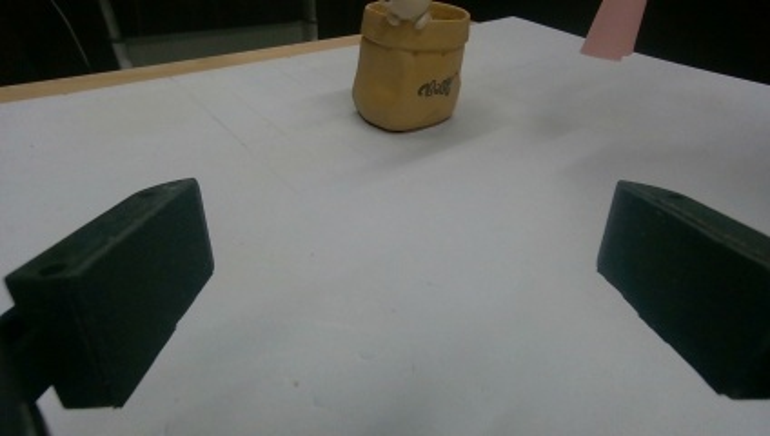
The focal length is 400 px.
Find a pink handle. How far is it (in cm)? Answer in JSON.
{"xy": [611, 40], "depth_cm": 24.4}
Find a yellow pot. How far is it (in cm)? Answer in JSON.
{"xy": [409, 59], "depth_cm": 26.4}
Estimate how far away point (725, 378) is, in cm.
6.4
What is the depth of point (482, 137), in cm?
30.3
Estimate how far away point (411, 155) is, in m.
0.274
